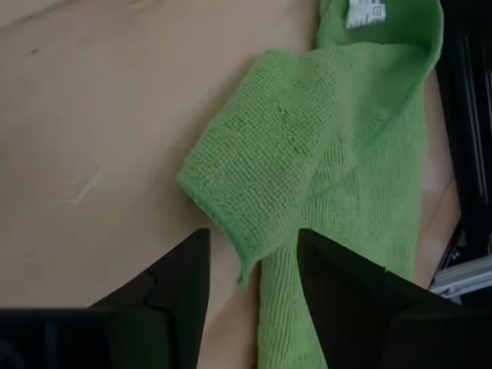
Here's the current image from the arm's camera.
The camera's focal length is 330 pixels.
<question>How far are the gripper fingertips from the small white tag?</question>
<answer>0.156 meters</answer>
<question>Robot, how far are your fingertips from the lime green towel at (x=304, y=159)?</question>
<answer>0.048 meters</answer>
